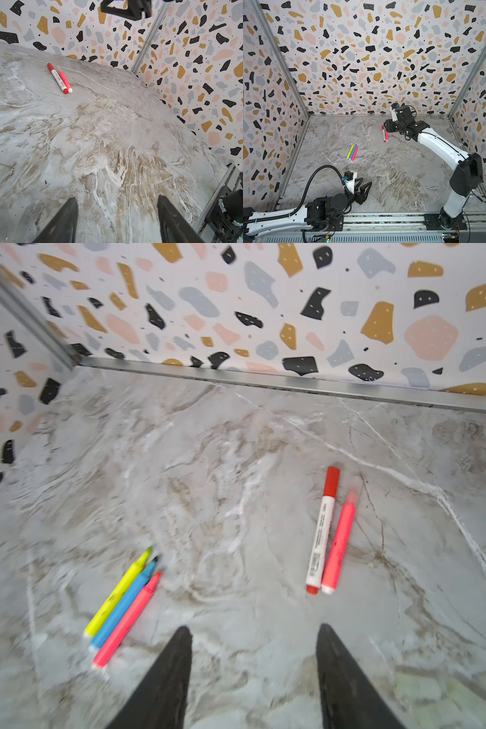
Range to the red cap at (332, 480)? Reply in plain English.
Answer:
The depth of the red cap at (332, 480) is 33.6 centimetres.
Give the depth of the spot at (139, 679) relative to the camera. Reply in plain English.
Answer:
In this image, the depth of the spot at (139, 679) is roughly 32.4 centimetres.
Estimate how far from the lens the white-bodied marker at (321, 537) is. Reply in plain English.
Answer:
Looking through the camera, the white-bodied marker at (321, 537) is about 31.3 centimetres away.
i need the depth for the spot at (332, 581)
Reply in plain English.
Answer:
The spot at (332, 581) sits 29.3 centimetres from the camera.
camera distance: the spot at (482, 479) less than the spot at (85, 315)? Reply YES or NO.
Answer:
YES
